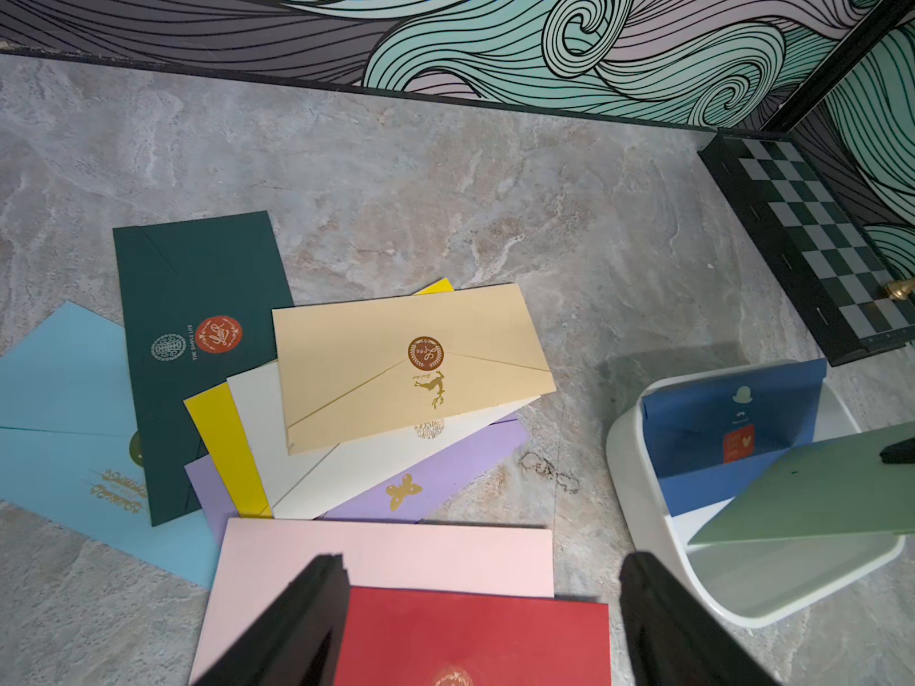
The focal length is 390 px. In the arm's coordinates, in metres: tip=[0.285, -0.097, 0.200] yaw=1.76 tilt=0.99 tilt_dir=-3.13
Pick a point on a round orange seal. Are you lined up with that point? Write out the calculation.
Round orange seal: at (218, 334)
Spot straight below the gripper: (407, 570)
Gap right in the image ~ -0.155 m
Gap up in the image ~ 0.147 m
Image right, in the arm's axes = (cos(yaw), sin(yaw)) = (cos(1.76), sin(1.76)) = (-0.188, 0.982)
Image up, in the arm's axes = (-sin(yaw), cos(yaw)) = (-0.982, -0.188)
Move = gap right * image right + gap up * image up = -0.155 * (-0.188, 0.982) + 0.147 * (-0.982, -0.188) = (-0.115, -0.180) m
Target = tip + move = (0.285, -0.097) + (-0.115, -0.180) = (0.170, -0.277) m
Length of the move = sqrt((-0.115)**2 + (-0.180)**2) = 0.214 m
Lined up (within 0.02 m)? 0.214 >= 0.02, so no
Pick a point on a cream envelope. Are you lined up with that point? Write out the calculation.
Cream envelope: at (393, 363)
Spot straight below the gripper: (407, 570)
Gap right in the image ~ -0.025 m
Gap up in the image ~ 0.140 m
Image right, in the arm's axes = (cos(yaw), sin(yaw)) = (cos(1.76), sin(1.76)) = (-0.188, 0.982)
Image up, in the arm's axes = (-sin(yaw), cos(yaw)) = (-0.982, -0.188)
Move = gap right * image right + gap up * image up = -0.025 * (-0.188, 0.982) + 0.140 * (-0.982, -0.188) = (-0.133, -0.051) m
Target = tip + move = (0.285, -0.097) + (-0.133, -0.051) = (0.152, -0.148) m
Length of the move = sqrt((-0.133)**2 + (-0.051)**2) = 0.142 m
Lined up (within 0.02 m)? 0.142 >= 0.02, so no
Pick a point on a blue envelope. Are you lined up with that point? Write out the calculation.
Blue envelope: at (39, 427)
Spot straight below the gripper: (407, 570)
Gap right in the image ~ -0.240 m
Gap up in the image ~ 0.076 m
Image right, in the arm's axes = (cos(yaw), sin(yaw)) = (cos(1.76), sin(1.76)) = (-0.188, 0.982)
Image up, in the arm's axes = (-sin(yaw), cos(yaw)) = (-0.982, -0.188)
Move = gap right * image right + gap up * image up = -0.240 * (-0.188, 0.982) + 0.076 * (-0.982, -0.188) = (-0.030, -0.250) m
Target = tip + move = (0.285, -0.097) + (-0.030, -0.250) = (0.255, -0.347) m
Length of the move = sqrt((-0.030)**2 + (-0.250)**2) = 0.252 m
Lined up (within 0.02 m)? 0.252 >= 0.02, so no
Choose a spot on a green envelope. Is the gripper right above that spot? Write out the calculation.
Green envelope: at (202, 272)
Spot straight below the gripper: (407, 570)
Gap right in the image ~ -0.179 m
Gap up in the image ~ 0.195 m
Image right, in the arm's axes = (cos(yaw), sin(yaw)) = (cos(1.76), sin(1.76)) = (-0.188, 0.982)
Image up, in the arm's axes = (-sin(yaw), cos(yaw)) = (-0.982, -0.188)
Move = gap right * image right + gap up * image up = -0.179 * (-0.188, 0.982) + 0.195 * (-0.982, -0.188) = (-0.158, -0.212) m
Target = tip + move = (0.285, -0.097) + (-0.158, -0.212) = (0.127, -0.309) m
Length of the move = sqrt((-0.158)**2 + (-0.212)**2) = 0.264 m
Lined up (within 0.02 m)? 0.264 >= 0.02, so no
